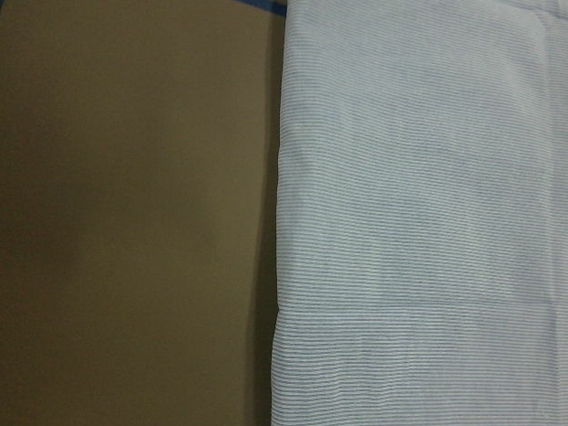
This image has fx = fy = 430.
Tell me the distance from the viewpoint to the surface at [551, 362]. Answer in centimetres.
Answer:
About 29.6 cm
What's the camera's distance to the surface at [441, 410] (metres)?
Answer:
About 0.265 m
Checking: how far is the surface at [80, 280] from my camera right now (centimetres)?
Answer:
About 24.4 cm
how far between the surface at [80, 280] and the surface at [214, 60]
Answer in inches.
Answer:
About 6.2 in
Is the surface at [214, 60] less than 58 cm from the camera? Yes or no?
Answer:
Yes
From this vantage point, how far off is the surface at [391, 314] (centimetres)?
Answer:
About 26.3 cm
